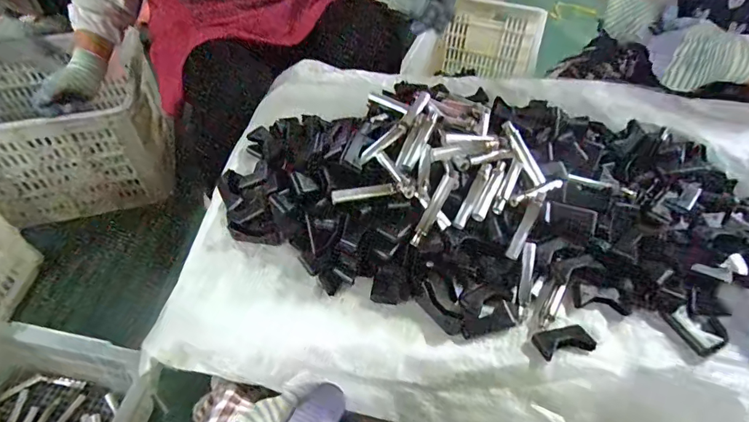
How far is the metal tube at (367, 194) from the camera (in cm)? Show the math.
Edge pixels: (331, 197), (395, 187)
Real size ≈ 7.2 cm
Size in pixels = √((395 - 331)² + (197 - 187)²) = 65 px
Focal length ≈ 430 px
Distance = focal length · real size / size in pixels = 430 · 7.2 / 65 = 47.6 cm
